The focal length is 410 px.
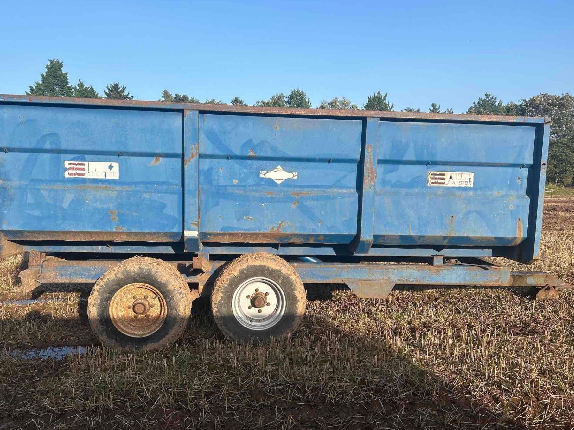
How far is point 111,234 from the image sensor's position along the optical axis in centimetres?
407

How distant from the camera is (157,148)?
157 inches

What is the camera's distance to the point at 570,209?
19.7m

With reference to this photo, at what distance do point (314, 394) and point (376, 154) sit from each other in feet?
7.73

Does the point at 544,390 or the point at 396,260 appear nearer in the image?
the point at 544,390

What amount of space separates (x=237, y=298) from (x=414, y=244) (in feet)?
6.50

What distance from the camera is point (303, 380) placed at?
334 centimetres

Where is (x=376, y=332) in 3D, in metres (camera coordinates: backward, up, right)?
(-4.51, -1.30, 1.00)

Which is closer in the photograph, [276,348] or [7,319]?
[276,348]

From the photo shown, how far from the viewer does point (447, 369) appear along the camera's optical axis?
3.61 meters

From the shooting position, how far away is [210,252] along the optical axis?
14.2 ft

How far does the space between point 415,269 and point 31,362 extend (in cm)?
386

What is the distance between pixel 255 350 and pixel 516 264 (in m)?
6.07

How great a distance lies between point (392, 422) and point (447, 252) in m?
2.38

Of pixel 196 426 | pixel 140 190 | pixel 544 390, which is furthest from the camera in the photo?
pixel 140 190

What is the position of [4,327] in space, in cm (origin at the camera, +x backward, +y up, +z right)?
(-448, -125, -314)

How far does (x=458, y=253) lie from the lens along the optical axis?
15.5 feet

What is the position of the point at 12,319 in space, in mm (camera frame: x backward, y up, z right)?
(-4688, -1217, -3195)

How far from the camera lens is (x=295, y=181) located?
4161 millimetres

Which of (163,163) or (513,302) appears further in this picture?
(513,302)

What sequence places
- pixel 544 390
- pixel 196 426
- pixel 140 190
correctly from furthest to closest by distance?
pixel 140 190, pixel 544 390, pixel 196 426

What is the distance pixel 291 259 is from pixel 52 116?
9.75 ft

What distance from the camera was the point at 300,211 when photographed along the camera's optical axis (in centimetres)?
415
